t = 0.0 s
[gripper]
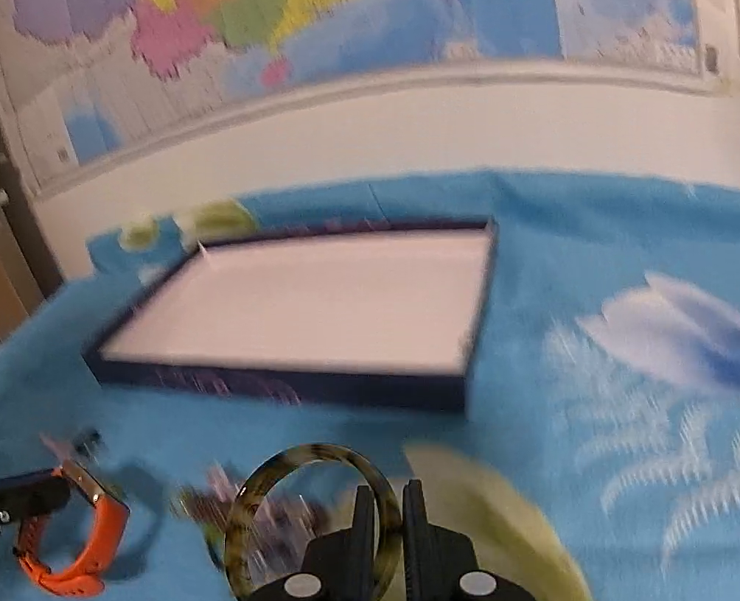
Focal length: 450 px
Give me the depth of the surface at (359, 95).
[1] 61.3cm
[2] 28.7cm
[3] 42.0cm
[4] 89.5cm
[3] 42.0cm

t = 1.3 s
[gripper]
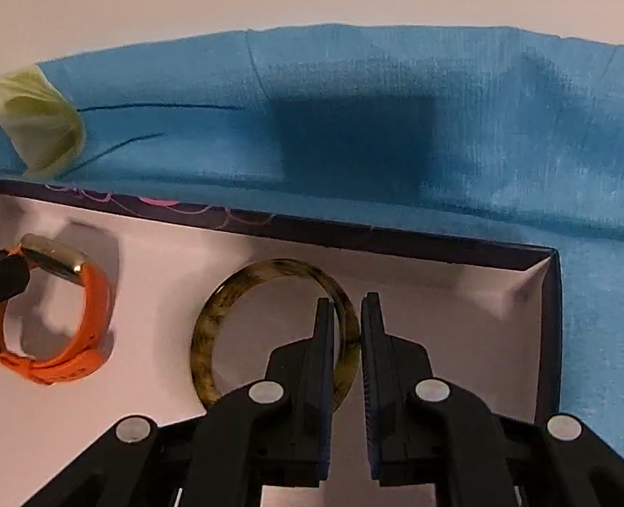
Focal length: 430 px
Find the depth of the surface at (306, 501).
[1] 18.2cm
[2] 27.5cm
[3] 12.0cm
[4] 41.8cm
[3] 12.0cm

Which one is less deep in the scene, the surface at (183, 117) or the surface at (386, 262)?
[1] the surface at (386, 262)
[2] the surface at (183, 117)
[1] the surface at (386, 262)

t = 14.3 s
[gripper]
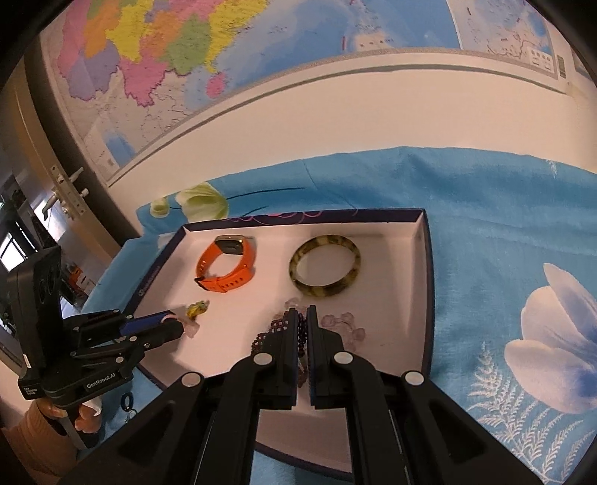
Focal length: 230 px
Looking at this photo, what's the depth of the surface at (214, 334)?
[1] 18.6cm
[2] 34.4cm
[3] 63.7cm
[1] 18.6cm

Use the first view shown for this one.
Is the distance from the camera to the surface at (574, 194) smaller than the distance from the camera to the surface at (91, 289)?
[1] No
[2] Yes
[2] Yes

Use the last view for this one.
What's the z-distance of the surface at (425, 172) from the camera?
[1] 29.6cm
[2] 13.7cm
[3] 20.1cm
[3] 20.1cm

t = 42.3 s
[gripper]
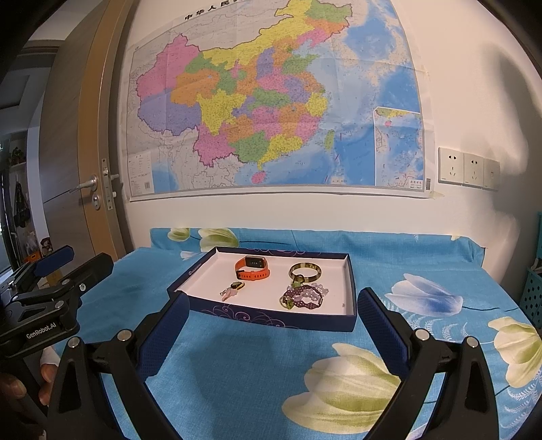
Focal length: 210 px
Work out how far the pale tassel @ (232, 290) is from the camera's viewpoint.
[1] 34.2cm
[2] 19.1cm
[1] 34.2cm

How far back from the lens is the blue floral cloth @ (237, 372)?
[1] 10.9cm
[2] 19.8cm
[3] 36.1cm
[2] 19.8cm

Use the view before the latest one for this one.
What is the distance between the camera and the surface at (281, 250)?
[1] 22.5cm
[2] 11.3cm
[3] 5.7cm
[1] 22.5cm

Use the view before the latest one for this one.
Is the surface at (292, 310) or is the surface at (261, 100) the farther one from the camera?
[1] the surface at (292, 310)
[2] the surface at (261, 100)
[2] the surface at (261, 100)

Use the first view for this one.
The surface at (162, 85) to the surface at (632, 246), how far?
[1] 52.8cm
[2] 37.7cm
[1] 52.8cm

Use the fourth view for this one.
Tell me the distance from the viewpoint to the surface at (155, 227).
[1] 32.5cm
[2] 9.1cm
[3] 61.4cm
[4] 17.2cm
[3] 61.4cm

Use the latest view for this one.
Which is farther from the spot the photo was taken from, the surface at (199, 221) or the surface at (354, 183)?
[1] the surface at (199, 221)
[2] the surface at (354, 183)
[1] the surface at (199, 221)

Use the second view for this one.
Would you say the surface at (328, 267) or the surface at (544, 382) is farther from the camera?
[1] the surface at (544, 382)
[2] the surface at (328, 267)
[2] the surface at (328, 267)

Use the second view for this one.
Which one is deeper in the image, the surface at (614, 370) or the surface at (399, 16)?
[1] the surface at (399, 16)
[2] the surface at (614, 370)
[1] the surface at (399, 16)

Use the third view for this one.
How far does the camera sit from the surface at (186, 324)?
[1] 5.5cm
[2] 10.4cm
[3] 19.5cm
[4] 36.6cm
[3] 19.5cm

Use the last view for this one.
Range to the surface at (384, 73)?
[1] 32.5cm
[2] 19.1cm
[1] 32.5cm

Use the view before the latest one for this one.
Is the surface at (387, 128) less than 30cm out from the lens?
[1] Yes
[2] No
[1] Yes

